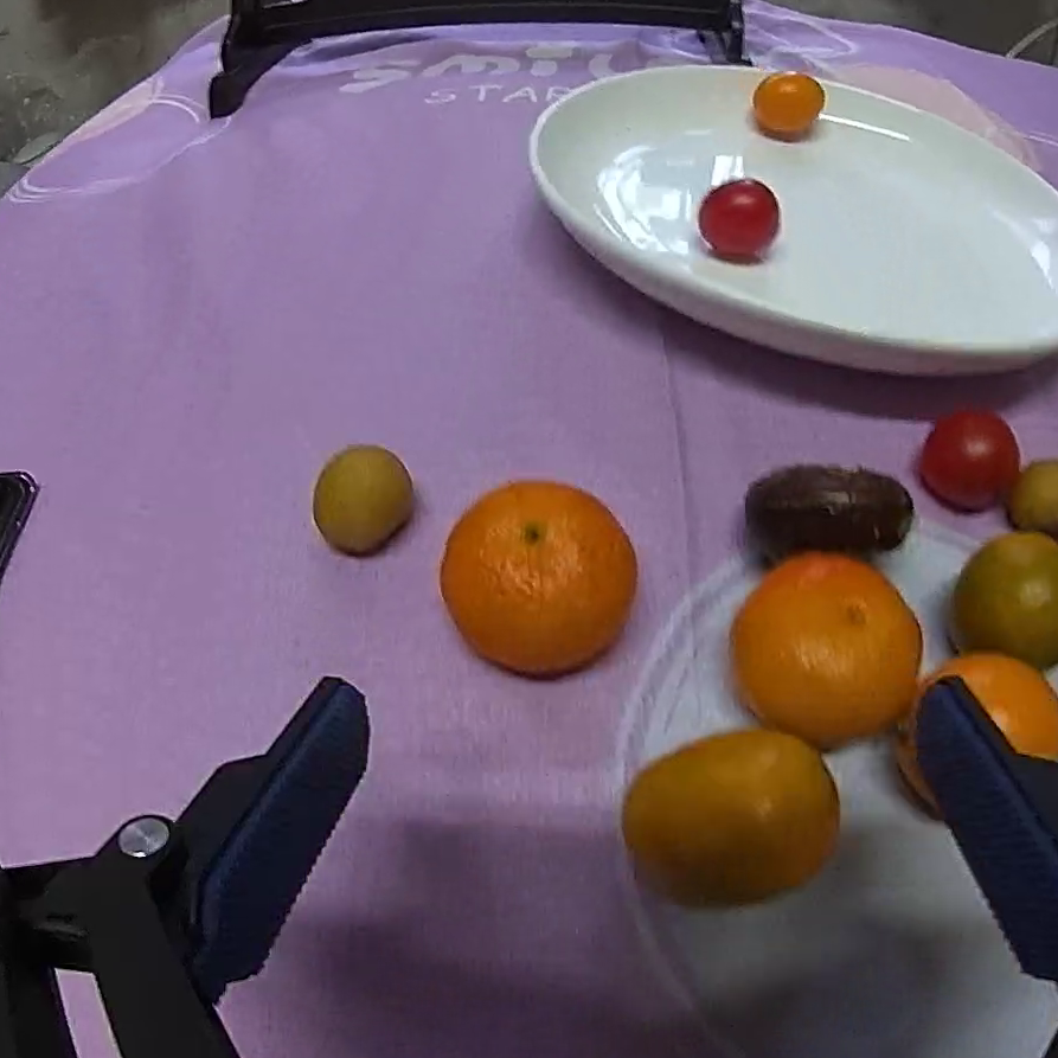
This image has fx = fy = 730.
**Question:** In image pixels, stepping by dx = x of the small orange fruit near (534, 569) minus x of the cherry tomato near (969, 456) moves you which way, right or left?
1. left
2. right
**Answer:** 1. left

**Question:** Starting at the middle of the photo, does the path to the cherry tomato near (969, 456) head towards or away from the right border?
1. away from
2. towards
**Answer:** 2. towards

